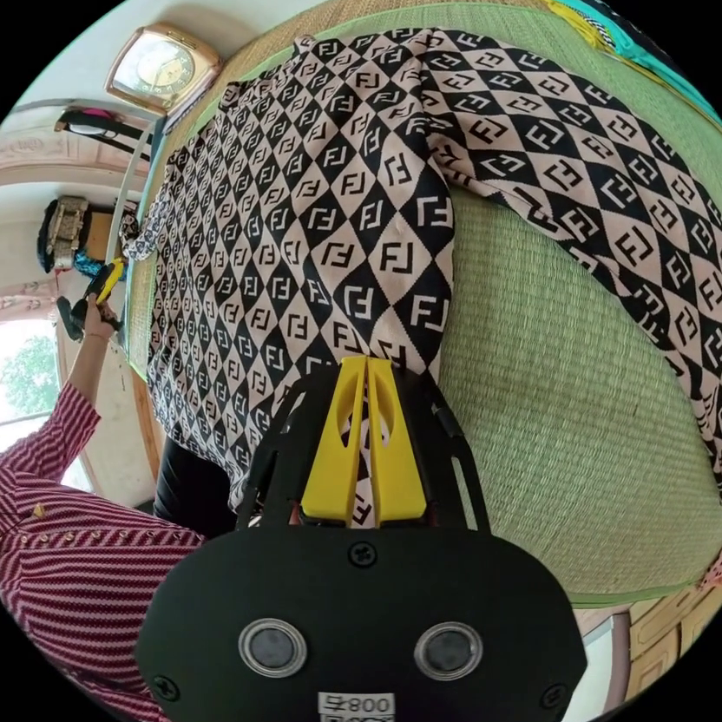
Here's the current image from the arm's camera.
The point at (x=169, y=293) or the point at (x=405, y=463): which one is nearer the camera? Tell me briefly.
The point at (x=405, y=463) sits closer.
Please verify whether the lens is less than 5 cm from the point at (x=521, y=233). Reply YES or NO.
NO
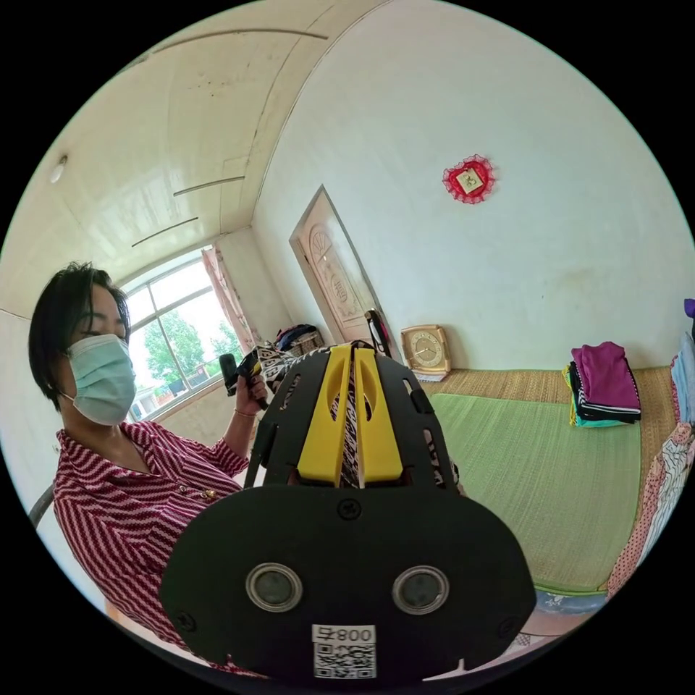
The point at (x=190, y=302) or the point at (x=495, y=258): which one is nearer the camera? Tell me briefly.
The point at (x=495, y=258) sits closer.
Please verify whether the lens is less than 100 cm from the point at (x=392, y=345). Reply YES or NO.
NO
